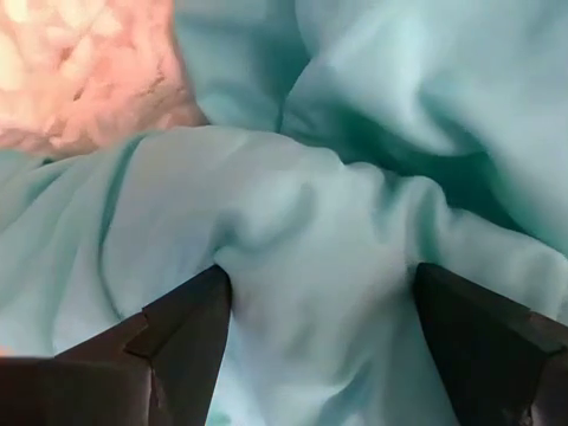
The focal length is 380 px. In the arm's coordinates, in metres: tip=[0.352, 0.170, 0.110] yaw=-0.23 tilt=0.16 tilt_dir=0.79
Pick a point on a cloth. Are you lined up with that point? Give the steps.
Cloth: at (182, 201)
Going straight down, the gripper lands at: (321, 280)
Offset right in the picture ≈ -0.038 m
Offset up in the picture ≈ 0.022 m
Picture right, in the arm's axes = (cos(yaw), sin(yaw)) = (cos(-0.23), sin(-0.23)) = (0.974, -0.228)
Picture up, in the arm's axes = (-sin(yaw), cos(yaw)) = (0.228, 0.974)
Move = offset right · picture right + offset up · picture up = -0.038 · (0.974, -0.228) + 0.022 · (0.228, 0.974) = (-0.032, 0.030) m
New position = tip + move = (0.352, 0.170) + (-0.032, 0.030) = (0.320, 0.200) m
Length of the move = √((-0.032)² + 0.030²) = 0.044 m
Lined up (within 0.02 m)? 0.044 ≥ 0.02, so no
